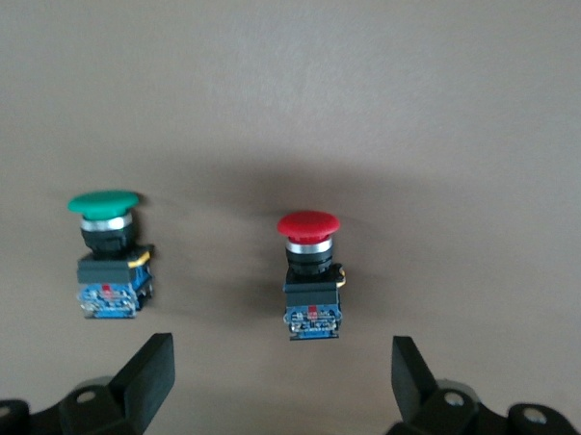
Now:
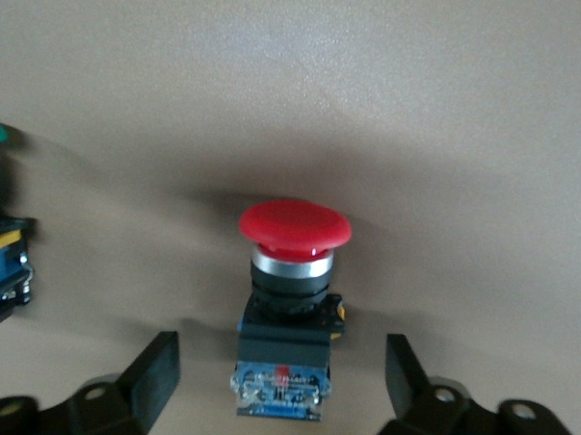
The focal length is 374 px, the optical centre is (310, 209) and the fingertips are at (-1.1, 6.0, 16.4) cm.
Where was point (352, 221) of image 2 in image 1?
[342, 219]
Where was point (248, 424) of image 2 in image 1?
[297, 346]
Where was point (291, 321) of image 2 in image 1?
[313, 279]
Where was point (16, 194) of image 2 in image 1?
[142, 232]
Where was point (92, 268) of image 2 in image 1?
[189, 269]
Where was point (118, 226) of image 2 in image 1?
[202, 241]
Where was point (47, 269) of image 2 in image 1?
[162, 274]
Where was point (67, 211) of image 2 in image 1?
[171, 237]
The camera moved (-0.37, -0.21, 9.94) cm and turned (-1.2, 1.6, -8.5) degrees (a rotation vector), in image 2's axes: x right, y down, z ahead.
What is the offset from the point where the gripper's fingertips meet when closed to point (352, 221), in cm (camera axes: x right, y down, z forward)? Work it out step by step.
Same point in image 1: (342, 219)
Lens distortion: small
Without the rotation = (342, 219) rotated by (1.2, -1.6, 8.5) degrees = (330, 215)
Parallax in x = 330 − 352 = -22 px
Pixels from centre = 330 − 310 = 20 px
Depth = (focal length × move right − pixels from centre × move ahead) ÷ parallax = (374 × (-0.37) − 20 × 9.94) ÷ (-22) = (-138.38 − 198.8) ÷ (-22) = -337.18 ÷ (-22) = 15.3 cm
Right of the camera = (x − centre x) × depth ÷ focal length = (352 − 310) × 15.3 ÷ 374 = 1.7 cm
Down from the camera = (y − centre y) × depth ÷ focal length = (221 − 209) × 15.3 ÷ 374 = 0.5 cm
Offset = (right, down, depth) − fingertips = (1.7, 0.5, 15.3) − (-1.1, 6.0, 16.4) = (2.8, -5.5, -1.1) cm
Between the fingers? no
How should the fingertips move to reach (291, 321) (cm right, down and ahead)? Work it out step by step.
Same point in image 1: (313, 279)
Lens distortion: small
Without the rotation = (313, 279) rotated by (1.2, -1.6, 8.5) degrees = (293, 270)
Parallax in y = 270 − 321 = -51 px
Pixels from centre = 270 − 209 = 61 px
Depth = (focal length × move down − pixels from centre × move ahead) ÷ parallax = (374 × (-0.21) − 61 × 9.94) ÷ (-51) = (-78.54 − 606.34) ÷ (-51) = -684.88 ÷ (-51) = 13.4 cm
Right of the camera = (x − centre x) × depth ÷ focal length = (291 − 310) × 13.4 ÷ 374 = -0.7 cm
Down from the camera = (y − centre y) × depth ÷ focal length = (321 − 209) × 13.4 ÷ 374 = 4.0 cm
Offset = (right, down, depth) − fingertips = (-0.7, 4.0, 13.4) − (-1.1, 6.0, 16.4) = (0.4, -2.0, -3.0) cm
Between the fingers? no
